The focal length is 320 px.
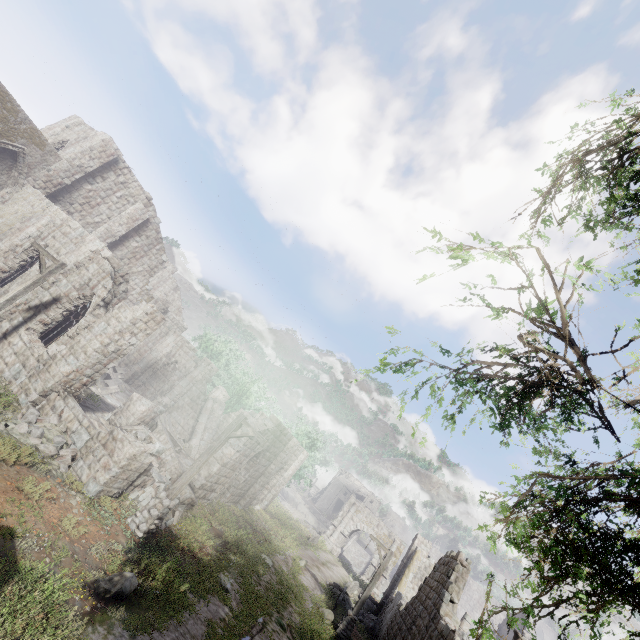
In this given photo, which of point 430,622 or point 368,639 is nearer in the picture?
point 430,622

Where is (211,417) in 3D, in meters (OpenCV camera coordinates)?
(-8.67, 7.79, 25.58)

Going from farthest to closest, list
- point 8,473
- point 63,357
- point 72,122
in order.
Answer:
point 72,122 > point 63,357 > point 8,473

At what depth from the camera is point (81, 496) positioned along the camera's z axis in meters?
9.59

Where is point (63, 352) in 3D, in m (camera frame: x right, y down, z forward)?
(-10.29, 1.30, 12.84)

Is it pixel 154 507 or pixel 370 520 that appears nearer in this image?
pixel 154 507

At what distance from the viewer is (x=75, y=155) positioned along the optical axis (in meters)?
21.3

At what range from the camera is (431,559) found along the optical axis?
88.6 feet

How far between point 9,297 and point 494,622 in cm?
7593

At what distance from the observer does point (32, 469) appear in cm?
897

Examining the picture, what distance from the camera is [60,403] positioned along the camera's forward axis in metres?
12.0

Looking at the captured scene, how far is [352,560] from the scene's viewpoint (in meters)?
43.8

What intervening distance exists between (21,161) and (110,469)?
2059cm

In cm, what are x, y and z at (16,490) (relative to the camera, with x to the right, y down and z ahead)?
(-751, 422, 791)

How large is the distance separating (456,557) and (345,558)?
1389 inches

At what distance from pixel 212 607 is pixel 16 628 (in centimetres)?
637

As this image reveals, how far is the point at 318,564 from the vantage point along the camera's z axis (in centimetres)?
2559

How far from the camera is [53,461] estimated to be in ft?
32.9

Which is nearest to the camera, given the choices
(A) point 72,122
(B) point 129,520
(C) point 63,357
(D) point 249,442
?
(B) point 129,520

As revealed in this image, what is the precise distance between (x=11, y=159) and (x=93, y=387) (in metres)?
14.6

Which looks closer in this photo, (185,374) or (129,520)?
(129,520)

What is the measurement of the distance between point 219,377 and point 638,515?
1532 inches

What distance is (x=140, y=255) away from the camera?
28.7 metres
